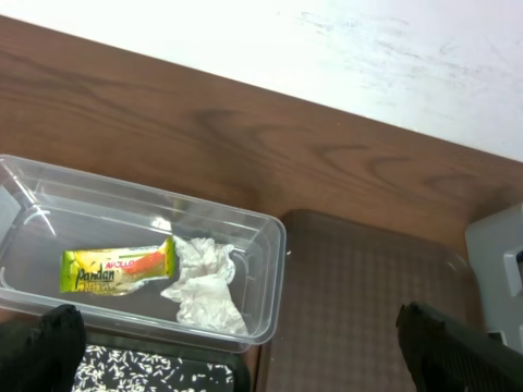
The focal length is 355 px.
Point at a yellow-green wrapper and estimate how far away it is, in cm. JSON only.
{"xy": [118, 270], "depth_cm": 41.7}
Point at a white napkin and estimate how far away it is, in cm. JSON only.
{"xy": [205, 285], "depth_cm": 40.1}
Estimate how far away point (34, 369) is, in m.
0.07
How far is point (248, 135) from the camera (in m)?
0.57
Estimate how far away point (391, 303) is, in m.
0.48
